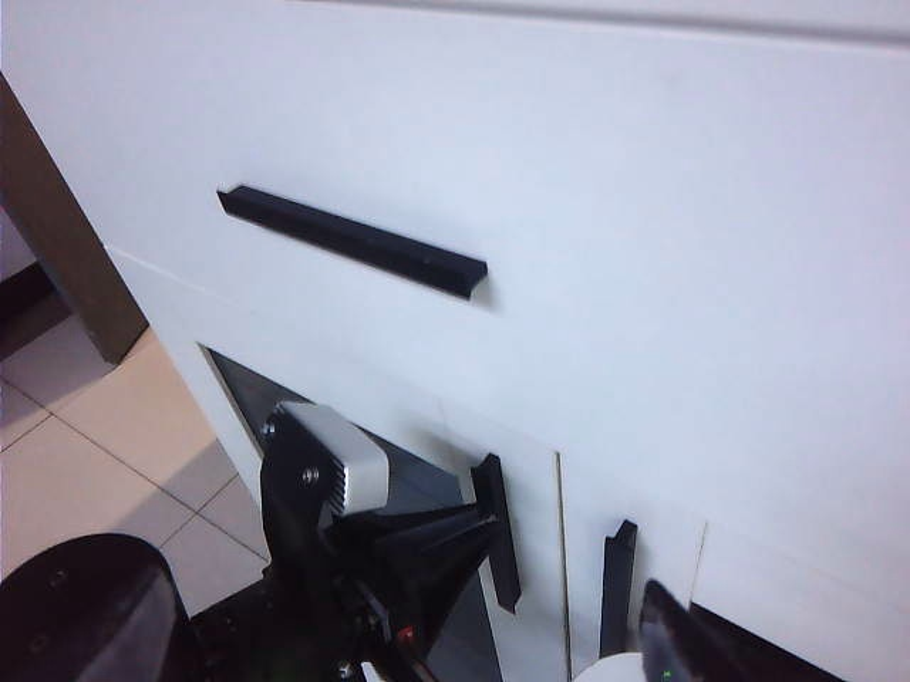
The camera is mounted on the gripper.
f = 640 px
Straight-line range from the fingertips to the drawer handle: 19.2 cm.
